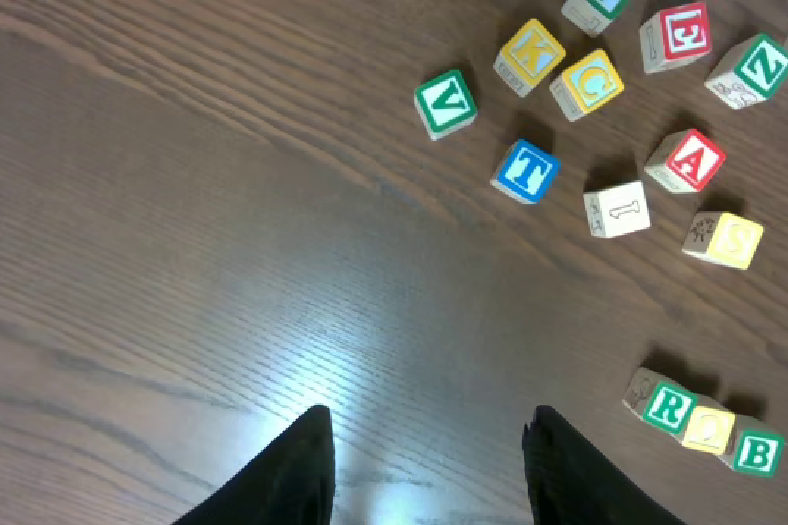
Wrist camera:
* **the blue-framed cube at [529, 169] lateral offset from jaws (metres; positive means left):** -0.063
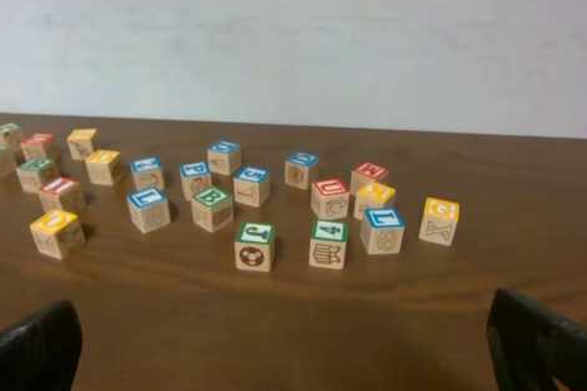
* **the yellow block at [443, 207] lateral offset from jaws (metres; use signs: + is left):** -0.157
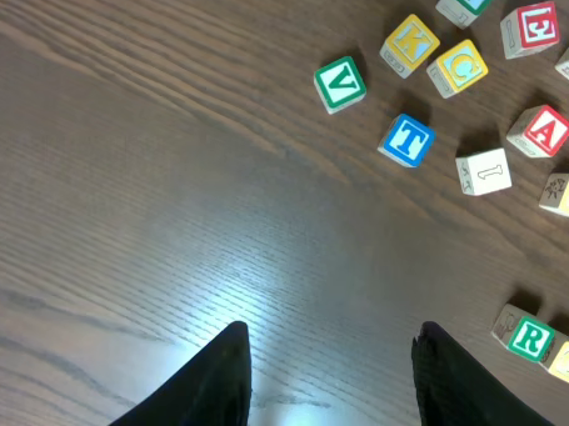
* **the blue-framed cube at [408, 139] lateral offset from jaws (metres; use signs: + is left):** -0.058
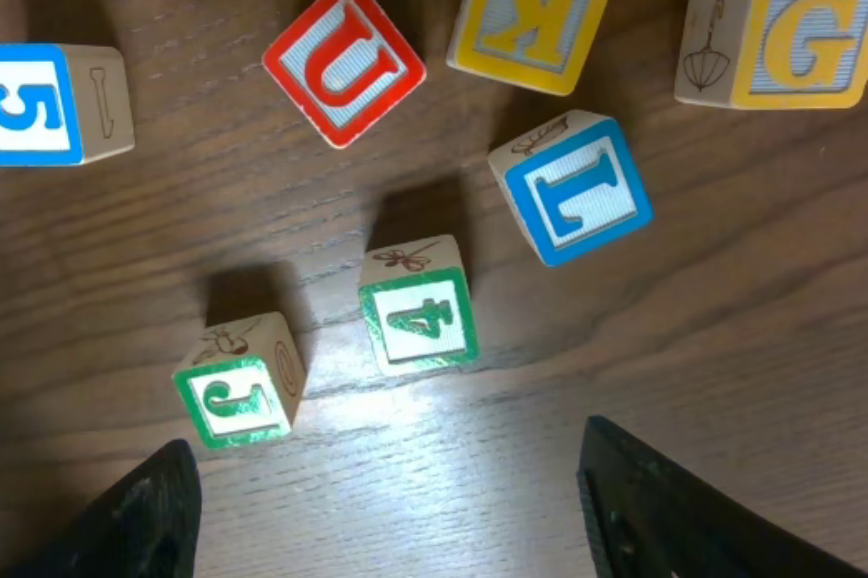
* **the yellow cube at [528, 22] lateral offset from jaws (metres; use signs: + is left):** -0.036
